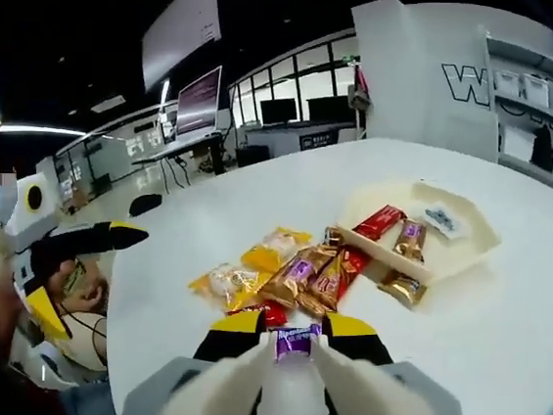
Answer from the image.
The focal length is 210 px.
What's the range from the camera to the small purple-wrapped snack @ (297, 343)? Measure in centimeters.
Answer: Estimated at 10.4 centimeters.
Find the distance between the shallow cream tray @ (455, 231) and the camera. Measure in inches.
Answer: Looks like 7.2 inches.
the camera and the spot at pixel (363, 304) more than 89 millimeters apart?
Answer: Yes.
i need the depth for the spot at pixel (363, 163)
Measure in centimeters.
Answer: Maybe 53.9 centimeters.
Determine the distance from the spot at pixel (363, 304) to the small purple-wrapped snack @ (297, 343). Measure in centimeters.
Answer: Roughly 7.8 centimeters in a straight line.
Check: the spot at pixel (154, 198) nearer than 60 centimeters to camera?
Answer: Yes.
